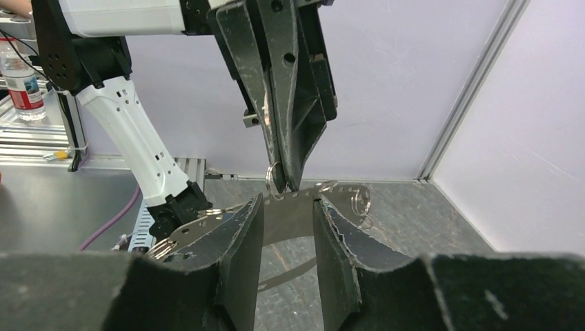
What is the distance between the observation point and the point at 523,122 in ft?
2.34

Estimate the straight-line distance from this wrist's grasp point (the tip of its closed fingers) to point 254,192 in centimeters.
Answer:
61.7

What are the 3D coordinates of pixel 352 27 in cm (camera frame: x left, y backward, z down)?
(-14.4, -69.4, -32.4)

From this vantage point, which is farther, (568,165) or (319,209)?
(568,165)

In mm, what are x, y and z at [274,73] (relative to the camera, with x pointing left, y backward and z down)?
(10, -188, -59)

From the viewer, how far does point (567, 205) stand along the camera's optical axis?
2.042 feet

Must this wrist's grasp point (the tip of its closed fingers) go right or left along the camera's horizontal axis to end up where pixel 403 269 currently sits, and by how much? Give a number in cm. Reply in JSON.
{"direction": "right", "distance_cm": 1.7}

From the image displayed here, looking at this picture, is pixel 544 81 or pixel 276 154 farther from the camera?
pixel 544 81

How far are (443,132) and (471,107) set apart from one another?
0.346 feet

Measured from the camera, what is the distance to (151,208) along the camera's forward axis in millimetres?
469

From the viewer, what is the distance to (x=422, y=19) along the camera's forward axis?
2.334ft

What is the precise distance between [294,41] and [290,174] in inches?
3.27

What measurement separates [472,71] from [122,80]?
2.804 ft

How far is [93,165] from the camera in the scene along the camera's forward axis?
71.9cm

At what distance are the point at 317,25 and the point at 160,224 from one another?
15.62 inches

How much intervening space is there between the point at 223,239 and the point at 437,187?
97.2cm

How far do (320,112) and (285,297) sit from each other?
411 millimetres

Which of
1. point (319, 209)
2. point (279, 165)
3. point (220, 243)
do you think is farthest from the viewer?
point (279, 165)

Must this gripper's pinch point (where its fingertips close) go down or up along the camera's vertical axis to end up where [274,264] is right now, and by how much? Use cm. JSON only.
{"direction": "down", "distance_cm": 17.6}

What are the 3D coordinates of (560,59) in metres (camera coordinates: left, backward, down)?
(-0.584, -0.641, -0.232)

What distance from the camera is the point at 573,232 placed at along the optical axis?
610 millimetres

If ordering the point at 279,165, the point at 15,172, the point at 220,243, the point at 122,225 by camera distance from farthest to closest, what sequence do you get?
the point at 15,172 → the point at 122,225 → the point at 279,165 → the point at 220,243

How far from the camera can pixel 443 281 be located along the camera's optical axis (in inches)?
1.25

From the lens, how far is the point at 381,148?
92.4cm

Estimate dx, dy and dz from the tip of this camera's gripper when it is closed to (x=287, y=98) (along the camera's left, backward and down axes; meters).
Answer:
(0.001, -0.036, -0.059)

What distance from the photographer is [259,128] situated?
2.639 feet

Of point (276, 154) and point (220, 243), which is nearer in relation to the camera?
point (220, 243)
